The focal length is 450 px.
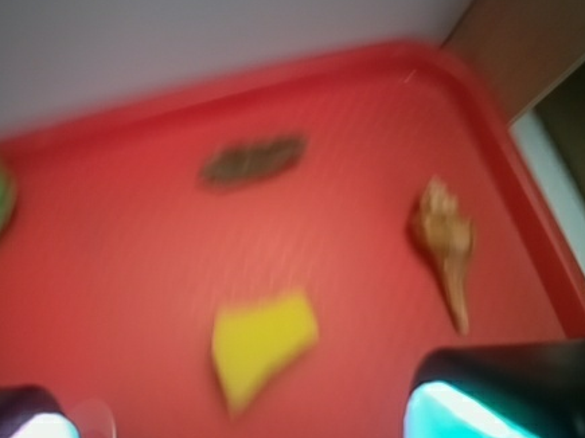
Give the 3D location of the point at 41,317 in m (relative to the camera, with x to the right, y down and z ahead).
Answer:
(-0.136, 0.054, 0.225)

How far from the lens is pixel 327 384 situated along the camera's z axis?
0.238 m

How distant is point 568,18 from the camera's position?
0.732 feet

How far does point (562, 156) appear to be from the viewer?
0.308 m

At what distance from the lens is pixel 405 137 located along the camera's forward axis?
0.291 metres

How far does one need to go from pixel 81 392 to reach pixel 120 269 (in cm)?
6.9

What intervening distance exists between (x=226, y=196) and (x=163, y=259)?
52 mm

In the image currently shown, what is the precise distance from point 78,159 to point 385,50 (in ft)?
0.676

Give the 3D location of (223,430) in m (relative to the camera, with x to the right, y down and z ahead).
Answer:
(-0.035, 0.110, 0.223)

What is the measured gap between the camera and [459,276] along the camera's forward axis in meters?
0.255

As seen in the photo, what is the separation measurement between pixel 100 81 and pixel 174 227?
95 mm

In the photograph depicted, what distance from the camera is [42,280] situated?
0.757 feet

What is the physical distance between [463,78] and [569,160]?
91mm

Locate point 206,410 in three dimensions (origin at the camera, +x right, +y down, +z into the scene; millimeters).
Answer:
(-44, 100, 225)

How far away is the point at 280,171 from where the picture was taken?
10.66 inches

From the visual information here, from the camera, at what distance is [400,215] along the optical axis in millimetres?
274

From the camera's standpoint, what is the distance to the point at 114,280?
9.33 inches

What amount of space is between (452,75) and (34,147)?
0.265 metres
